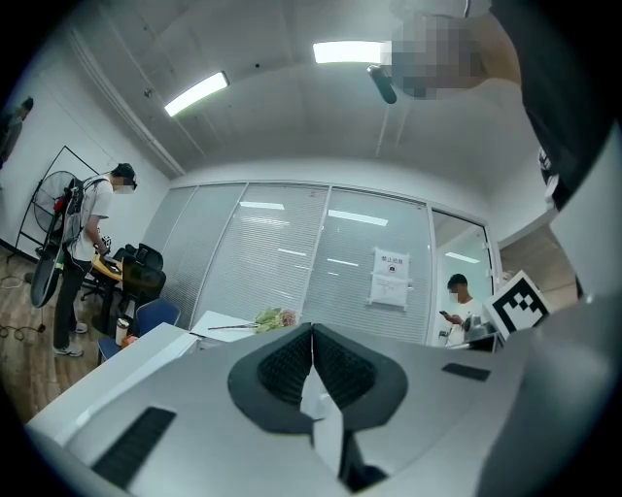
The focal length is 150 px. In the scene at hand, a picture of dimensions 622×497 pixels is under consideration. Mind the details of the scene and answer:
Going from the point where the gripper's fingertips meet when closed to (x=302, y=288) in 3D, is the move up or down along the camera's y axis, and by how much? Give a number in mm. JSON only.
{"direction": "down", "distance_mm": 322}

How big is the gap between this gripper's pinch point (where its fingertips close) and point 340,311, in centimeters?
123.9

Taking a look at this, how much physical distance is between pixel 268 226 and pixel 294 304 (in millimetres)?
917

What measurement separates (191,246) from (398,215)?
2.747m

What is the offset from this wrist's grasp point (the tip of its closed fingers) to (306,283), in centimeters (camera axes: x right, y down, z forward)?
(-5.2, 27.7, 123.7)

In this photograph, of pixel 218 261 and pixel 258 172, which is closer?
pixel 218 261

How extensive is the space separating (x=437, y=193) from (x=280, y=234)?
2061 mm

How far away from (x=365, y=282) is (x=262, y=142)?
9.826ft

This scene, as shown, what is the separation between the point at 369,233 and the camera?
1.425m

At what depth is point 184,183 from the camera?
2492 millimetres

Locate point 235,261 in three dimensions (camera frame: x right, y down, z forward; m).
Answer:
(-0.866, 0.147, 1.568)

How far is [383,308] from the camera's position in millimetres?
1168

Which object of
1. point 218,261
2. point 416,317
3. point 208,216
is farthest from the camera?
point 208,216

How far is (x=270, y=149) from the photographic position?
2.238m

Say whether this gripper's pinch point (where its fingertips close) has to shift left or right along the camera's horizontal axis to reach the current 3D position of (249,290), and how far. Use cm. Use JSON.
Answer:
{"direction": "left", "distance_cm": 65.0}

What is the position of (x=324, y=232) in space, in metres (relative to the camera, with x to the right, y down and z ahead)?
(0.132, -0.170, 1.503)

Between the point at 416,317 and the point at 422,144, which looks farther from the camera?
the point at 422,144

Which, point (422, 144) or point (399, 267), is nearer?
point (399, 267)

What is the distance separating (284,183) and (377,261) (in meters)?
1.498

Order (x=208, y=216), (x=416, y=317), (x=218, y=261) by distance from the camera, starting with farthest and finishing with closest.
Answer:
(x=208, y=216)
(x=218, y=261)
(x=416, y=317)

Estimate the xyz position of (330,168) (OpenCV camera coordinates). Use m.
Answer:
(0.266, -1.098, 1.840)

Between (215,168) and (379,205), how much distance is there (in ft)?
9.946

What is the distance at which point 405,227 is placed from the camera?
1389 mm

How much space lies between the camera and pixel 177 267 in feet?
5.679

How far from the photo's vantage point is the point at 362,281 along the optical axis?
50.31 inches

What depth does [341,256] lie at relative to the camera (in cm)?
138.8

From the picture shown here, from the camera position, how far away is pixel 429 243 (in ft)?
4.240
